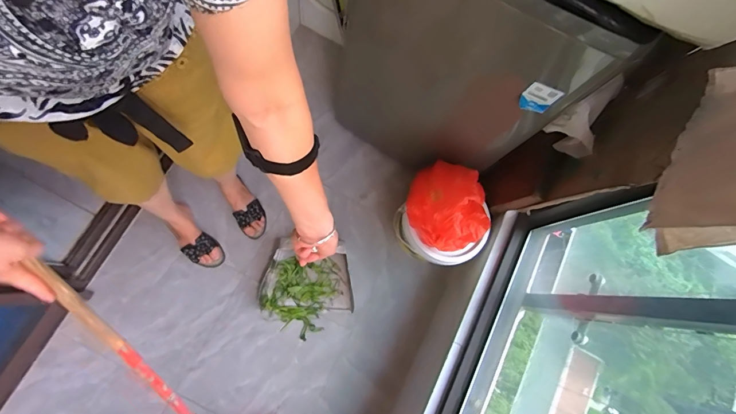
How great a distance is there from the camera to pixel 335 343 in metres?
1.230

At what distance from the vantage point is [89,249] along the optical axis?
114.1 cm

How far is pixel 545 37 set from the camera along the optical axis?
2.142 feet

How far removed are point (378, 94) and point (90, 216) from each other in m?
1.040

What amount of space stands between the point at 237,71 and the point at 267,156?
0.382 ft

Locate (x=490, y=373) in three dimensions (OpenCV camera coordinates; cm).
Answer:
(32.7, 44.3, 99.9)

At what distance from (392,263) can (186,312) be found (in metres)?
0.689

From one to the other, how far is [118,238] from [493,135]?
49.47 inches

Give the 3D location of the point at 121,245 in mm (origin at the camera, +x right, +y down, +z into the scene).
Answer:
(-789, 124, 1196)

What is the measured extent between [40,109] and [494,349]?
1054 mm

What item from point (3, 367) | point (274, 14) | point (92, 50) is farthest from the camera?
point (3, 367)

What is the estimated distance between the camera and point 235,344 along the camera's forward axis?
3.902 ft

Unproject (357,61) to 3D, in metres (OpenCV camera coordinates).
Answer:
(-0.040, -0.550, 1.412)

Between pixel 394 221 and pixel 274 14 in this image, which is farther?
pixel 394 221

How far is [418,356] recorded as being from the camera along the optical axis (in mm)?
1205

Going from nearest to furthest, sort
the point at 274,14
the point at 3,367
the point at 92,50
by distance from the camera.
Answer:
the point at 92,50, the point at 274,14, the point at 3,367

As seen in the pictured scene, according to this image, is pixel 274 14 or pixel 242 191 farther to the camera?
pixel 242 191

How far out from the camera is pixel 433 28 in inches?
51.65

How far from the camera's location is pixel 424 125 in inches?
53.07

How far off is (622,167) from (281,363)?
105.6 centimetres

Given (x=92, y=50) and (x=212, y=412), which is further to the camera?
(x=212, y=412)

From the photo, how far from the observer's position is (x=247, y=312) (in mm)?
1201

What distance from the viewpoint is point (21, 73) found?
244 mm
